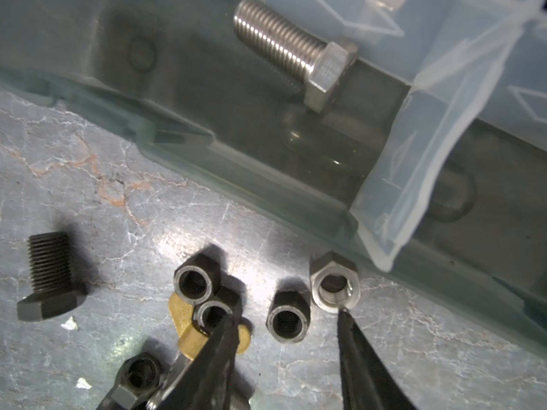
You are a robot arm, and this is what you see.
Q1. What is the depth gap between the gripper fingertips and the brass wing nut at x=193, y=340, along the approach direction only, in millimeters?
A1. 15 millimeters

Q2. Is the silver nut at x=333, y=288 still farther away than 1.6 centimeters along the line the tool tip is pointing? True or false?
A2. true

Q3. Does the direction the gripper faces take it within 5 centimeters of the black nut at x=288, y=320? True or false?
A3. true

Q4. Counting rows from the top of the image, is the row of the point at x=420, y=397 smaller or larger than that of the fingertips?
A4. larger

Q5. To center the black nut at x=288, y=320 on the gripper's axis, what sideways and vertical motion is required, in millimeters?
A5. left: 1 millimeter and down: 23 millimeters

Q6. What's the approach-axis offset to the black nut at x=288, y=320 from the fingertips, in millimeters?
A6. 23 millimeters

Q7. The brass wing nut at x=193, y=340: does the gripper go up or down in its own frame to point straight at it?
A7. down

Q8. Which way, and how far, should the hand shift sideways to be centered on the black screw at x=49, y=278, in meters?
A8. left: 0.127 meters

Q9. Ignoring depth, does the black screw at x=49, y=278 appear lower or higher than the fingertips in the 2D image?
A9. higher

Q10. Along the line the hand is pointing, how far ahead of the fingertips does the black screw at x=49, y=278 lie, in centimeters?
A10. 3.0 centimeters

